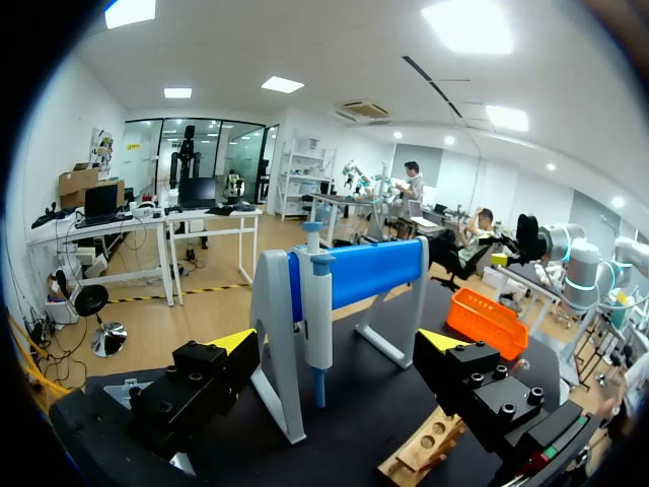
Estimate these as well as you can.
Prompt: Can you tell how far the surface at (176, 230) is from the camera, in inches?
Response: 89.2 inches.

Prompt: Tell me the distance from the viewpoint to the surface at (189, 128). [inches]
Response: 78.2 inches.

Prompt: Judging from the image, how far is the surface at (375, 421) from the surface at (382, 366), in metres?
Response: 0.140 metres.

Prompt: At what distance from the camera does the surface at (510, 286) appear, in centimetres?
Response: 234.5 centimetres.

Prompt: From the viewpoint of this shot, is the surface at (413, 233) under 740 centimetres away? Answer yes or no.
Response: Yes.

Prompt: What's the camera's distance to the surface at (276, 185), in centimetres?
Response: 456.2 centimetres.

